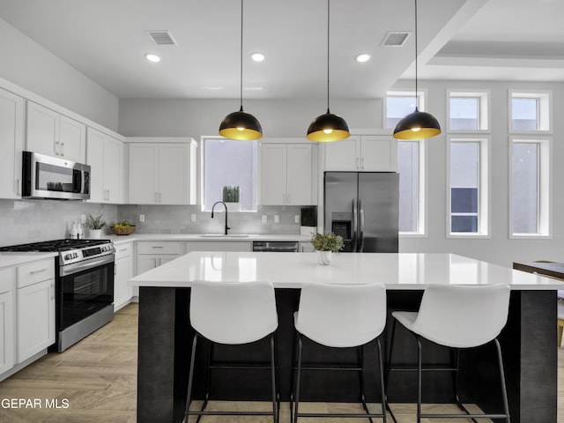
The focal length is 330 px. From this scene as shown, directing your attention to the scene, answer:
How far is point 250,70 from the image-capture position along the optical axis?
3.87 meters

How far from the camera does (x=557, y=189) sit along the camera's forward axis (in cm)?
496

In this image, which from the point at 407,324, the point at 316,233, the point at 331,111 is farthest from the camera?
the point at 331,111

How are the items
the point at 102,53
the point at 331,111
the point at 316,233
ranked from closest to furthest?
the point at 316,233 < the point at 102,53 < the point at 331,111

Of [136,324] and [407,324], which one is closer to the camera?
[407,324]

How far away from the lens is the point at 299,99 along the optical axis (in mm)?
4852

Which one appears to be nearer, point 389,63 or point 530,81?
point 389,63

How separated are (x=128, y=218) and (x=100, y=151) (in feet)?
4.03

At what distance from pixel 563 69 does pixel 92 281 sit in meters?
6.56

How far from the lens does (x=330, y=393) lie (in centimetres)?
211

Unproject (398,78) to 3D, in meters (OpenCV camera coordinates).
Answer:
(1.58, -1.80, 4.40)

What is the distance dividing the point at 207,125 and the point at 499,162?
4439mm

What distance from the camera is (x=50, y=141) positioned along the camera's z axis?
303 cm

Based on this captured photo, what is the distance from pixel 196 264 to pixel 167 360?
24.7 inches

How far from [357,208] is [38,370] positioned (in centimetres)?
349

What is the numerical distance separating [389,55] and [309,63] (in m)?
0.85

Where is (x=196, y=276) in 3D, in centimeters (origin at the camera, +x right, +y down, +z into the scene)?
(-49, 37, 185)

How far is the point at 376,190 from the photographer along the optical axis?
415 centimetres

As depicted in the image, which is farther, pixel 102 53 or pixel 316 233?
pixel 102 53

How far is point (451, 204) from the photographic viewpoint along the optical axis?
5.03 metres

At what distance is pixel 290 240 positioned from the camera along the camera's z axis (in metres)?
4.16

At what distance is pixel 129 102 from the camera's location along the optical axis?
488cm

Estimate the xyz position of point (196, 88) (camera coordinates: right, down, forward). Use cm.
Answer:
(-116, -168, 444)
